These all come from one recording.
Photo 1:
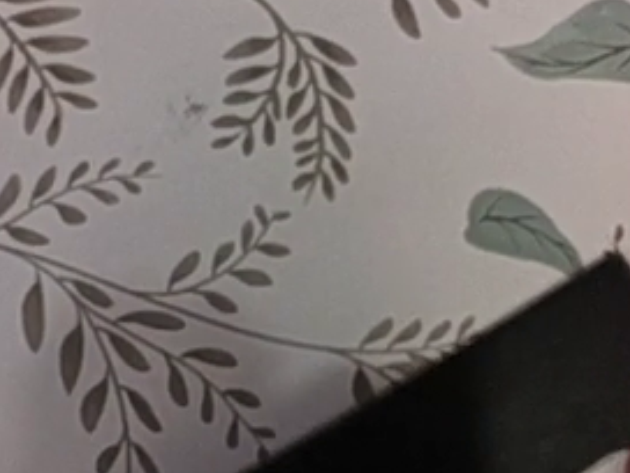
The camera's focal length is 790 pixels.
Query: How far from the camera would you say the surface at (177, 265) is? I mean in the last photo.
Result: 12.3 centimetres
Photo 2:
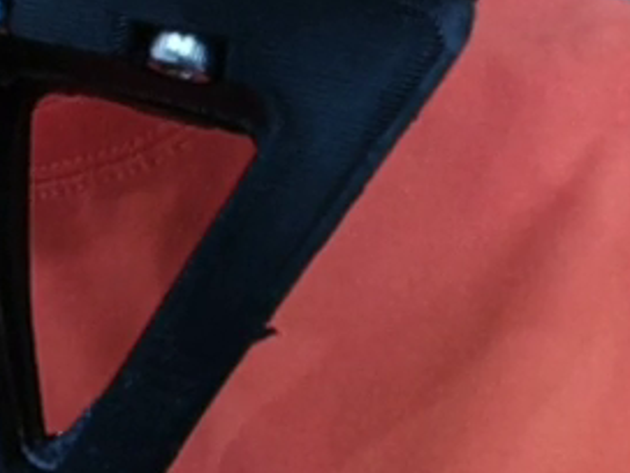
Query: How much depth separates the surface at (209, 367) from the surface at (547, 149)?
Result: 8.7 centimetres
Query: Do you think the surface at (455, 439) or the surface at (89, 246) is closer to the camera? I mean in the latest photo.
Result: the surface at (455, 439)
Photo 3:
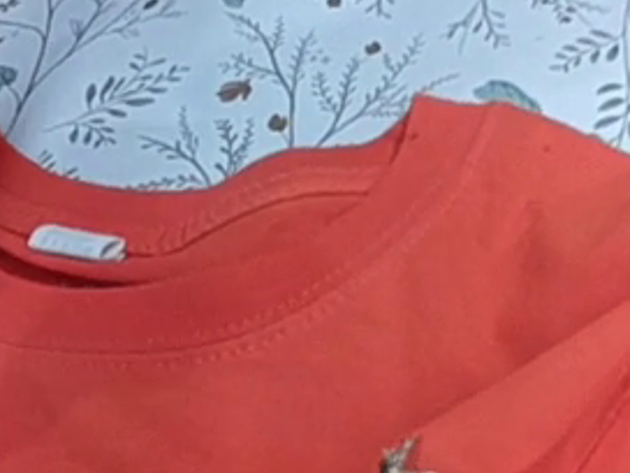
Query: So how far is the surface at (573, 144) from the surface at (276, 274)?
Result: 8.8 centimetres
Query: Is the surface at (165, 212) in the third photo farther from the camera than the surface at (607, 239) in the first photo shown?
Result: yes
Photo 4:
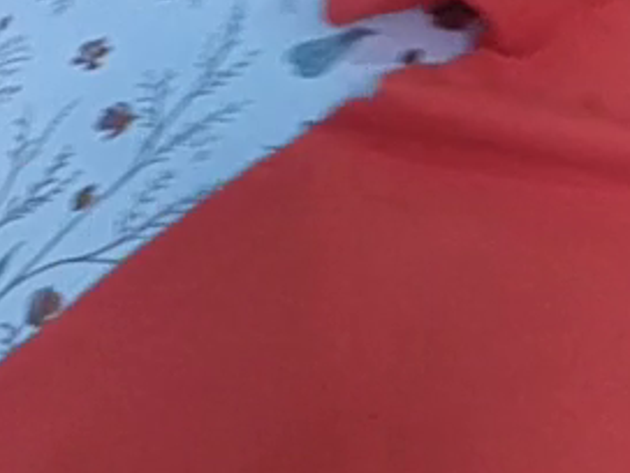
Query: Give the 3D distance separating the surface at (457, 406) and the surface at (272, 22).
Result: 15.9 centimetres
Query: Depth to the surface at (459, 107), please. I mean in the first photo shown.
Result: 13.0 centimetres
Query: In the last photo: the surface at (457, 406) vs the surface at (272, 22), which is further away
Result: the surface at (272, 22)
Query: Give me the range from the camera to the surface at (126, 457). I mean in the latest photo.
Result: 22.0 centimetres
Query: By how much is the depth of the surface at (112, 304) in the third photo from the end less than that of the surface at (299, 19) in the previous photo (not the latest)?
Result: 12.7 centimetres
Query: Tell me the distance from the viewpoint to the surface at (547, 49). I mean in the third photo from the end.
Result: 17.8 centimetres
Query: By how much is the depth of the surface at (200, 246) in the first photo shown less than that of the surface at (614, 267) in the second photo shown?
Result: 2.5 centimetres
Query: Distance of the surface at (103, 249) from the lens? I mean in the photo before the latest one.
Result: 20.7 centimetres
